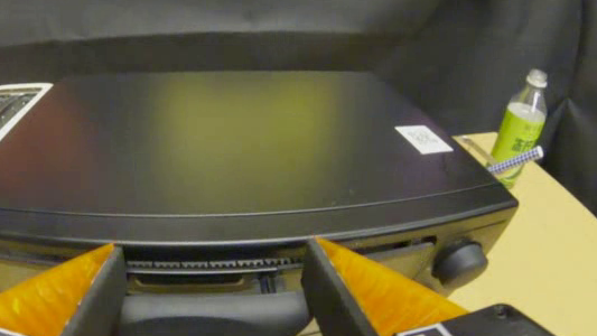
What's the camera's distance to the control knob at (x=459, y=261)? Answer in cm. Leave out the unit.
19.0
which one closer to camera, point (x=52, y=188) or the toaster oven at (x=217, y=152)?
point (x=52, y=188)
How distant is point (x=83, y=301) from the control knob at (x=459, y=261)? Answer in cm. Leave out the unit.
18.8
